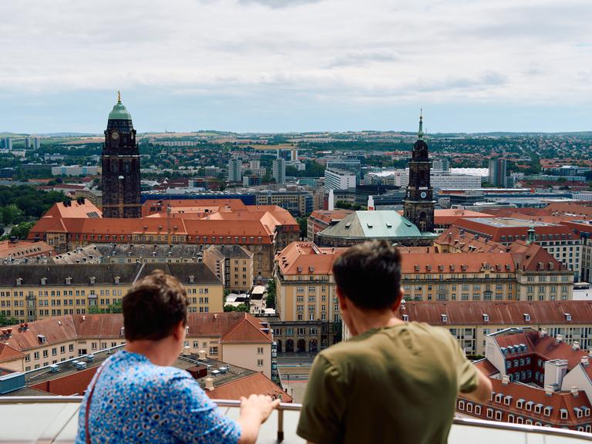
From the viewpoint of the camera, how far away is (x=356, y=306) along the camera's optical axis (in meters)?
4.18

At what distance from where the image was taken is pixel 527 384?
1442 inches

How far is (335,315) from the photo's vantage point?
54.3 metres

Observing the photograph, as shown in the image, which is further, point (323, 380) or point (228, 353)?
point (228, 353)

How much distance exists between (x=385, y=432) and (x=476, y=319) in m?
44.3

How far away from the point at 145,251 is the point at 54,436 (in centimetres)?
6312

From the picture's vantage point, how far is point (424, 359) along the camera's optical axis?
3965 mm

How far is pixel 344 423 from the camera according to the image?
3.90 metres

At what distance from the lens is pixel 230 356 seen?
39.8 metres

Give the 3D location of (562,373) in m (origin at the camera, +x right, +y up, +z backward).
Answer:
(11.56, -6.57, -34.94)

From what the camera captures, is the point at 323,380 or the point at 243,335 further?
the point at 243,335

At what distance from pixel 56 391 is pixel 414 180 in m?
48.8

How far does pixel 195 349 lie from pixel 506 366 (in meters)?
15.5

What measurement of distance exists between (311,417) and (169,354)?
2.98ft

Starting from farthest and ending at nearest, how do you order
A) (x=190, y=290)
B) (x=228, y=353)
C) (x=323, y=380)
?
(x=190, y=290) → (x=228, y=353) → (x=323, y=380)

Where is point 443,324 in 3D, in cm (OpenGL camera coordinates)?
(853, -590, -4650)

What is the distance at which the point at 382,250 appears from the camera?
4.13 m

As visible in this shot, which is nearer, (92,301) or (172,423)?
(172,423)

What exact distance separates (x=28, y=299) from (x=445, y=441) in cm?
5269

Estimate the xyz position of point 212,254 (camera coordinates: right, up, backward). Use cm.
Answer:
(-676, -265, -6506)

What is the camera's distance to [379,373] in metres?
3.81

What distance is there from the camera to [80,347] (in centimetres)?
4253

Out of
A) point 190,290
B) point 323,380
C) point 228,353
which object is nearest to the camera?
point 323,380
